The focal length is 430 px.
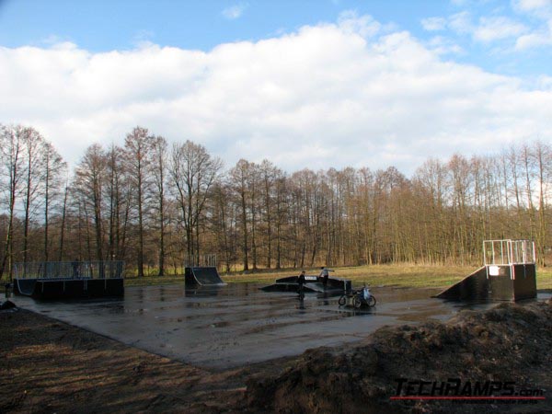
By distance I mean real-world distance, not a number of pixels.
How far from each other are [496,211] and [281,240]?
93.8 feet

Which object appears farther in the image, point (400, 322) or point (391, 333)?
point (400, 322)

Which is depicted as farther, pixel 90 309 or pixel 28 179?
pixel 28 179

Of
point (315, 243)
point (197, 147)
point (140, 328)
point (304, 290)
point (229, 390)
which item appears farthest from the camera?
point (315, 243)

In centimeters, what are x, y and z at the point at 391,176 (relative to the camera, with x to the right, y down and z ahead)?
(1903, -508, 7088)

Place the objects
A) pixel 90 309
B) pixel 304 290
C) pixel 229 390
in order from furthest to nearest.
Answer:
1. pixel 304 290
2. pixel 90 309
3. pixel 229 390

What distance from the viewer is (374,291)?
2375cm

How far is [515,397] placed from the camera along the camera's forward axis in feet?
17.3

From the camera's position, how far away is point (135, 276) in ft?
153

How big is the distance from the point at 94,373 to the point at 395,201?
5350cm

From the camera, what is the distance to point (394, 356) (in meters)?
5.92

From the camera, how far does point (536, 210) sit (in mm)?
42219

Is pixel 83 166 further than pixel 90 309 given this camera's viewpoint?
Yes

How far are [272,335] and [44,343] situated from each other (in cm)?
547

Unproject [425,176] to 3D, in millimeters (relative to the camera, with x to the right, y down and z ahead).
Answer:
(17408, -3589, 50062)

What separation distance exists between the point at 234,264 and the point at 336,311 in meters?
43.1

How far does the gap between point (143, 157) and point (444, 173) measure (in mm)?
33679

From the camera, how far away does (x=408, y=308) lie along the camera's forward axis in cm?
1568

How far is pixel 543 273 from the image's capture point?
33969mm

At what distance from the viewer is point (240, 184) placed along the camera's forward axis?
5856cm

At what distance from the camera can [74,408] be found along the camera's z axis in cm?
570

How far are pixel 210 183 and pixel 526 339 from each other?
46.7 m

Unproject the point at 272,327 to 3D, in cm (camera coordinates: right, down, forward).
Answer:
(-9, 339, 1214)
